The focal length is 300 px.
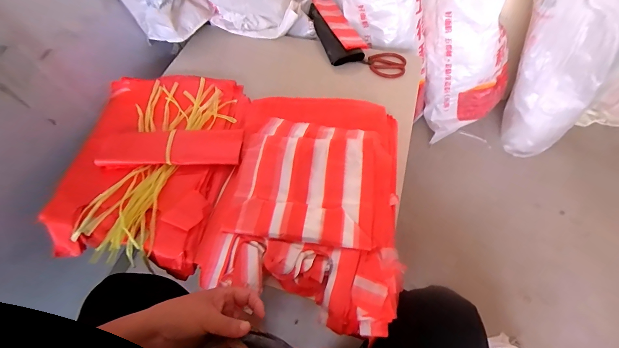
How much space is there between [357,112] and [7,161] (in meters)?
0.93

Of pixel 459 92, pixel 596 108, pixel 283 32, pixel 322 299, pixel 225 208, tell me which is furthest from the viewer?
pixel 596 108

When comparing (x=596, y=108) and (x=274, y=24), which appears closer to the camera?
(x=274, y=24)

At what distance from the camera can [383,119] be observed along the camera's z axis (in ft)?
2.62

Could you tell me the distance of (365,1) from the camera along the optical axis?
96.8 centimetres

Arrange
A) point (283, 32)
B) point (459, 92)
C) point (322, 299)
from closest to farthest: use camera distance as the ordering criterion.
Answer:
point (322, 299)
point (283, 32)
point (459, 92)

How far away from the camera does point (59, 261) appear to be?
1158mm

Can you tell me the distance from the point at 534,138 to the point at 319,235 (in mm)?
1045

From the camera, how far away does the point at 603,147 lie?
3.682 ft

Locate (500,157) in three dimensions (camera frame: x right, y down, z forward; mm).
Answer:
(789, -69, 1248)

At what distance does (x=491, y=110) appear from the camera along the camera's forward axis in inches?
50.01

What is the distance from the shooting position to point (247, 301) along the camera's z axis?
1.377ft

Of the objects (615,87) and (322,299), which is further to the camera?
(615,87)

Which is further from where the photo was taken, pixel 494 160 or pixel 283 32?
pixel 494 160

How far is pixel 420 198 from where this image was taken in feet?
4.25

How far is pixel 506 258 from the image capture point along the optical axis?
1.16 metres

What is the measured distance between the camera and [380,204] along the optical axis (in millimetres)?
658

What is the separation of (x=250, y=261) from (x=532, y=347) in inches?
40.57

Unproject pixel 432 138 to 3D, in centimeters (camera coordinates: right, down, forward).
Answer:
(52.6, -15.4, 129.3)

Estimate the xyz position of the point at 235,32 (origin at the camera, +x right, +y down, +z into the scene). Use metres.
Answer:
(-0.258, -0.491, 1.046)

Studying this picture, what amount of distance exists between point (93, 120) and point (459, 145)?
135.8 cm

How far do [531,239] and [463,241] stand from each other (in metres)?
0.23

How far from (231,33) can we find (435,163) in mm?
967
